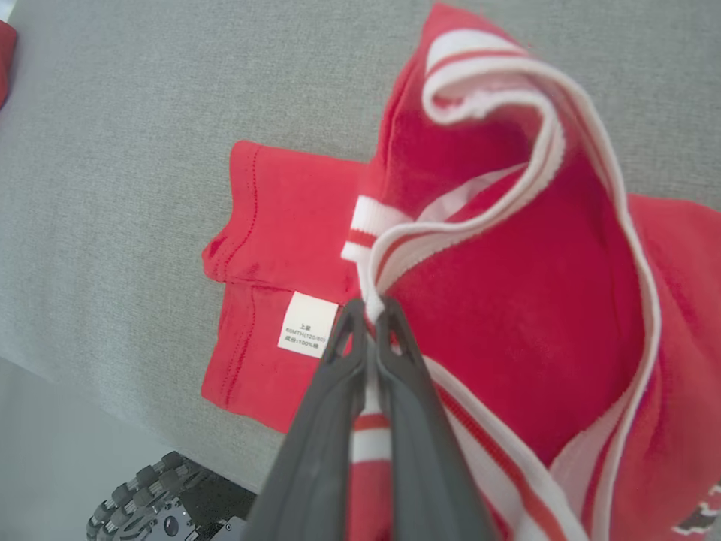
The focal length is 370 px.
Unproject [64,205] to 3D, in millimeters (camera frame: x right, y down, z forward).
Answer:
(-241, -53, 314)

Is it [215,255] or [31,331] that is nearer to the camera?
[215,255]

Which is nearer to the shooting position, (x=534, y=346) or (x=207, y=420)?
(x=534, y=346)

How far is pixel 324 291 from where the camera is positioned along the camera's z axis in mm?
197

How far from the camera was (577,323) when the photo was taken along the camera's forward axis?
0.147 metres

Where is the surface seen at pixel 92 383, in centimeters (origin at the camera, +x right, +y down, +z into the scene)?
(-20.3, 8.6, 28.2)

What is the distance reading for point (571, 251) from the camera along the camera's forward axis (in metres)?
0.150

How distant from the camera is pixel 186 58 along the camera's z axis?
0.283 metres

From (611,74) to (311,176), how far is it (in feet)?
0.504

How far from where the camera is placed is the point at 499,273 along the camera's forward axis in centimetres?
14.9

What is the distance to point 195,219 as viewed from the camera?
252 millimetres

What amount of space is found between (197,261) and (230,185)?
0.194 ft

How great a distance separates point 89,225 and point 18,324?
13.3cm

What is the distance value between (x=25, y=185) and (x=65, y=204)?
72 millimetres

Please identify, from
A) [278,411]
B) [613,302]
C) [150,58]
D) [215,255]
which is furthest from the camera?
[150,58]

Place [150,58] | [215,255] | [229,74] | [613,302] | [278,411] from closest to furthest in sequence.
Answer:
[613,302] → [278,411] → [215,255] → [229,74] → [150,58]

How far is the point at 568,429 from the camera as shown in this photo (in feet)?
0.465

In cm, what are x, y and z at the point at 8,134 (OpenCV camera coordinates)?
(-34.4, -13.2, 37.6)

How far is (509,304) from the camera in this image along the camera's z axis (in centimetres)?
15.0

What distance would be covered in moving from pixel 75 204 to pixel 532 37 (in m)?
0.343

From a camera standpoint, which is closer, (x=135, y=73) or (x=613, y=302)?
(x=613, y=302)

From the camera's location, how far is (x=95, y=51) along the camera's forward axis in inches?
13.26

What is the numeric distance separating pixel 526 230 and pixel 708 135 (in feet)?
0.307
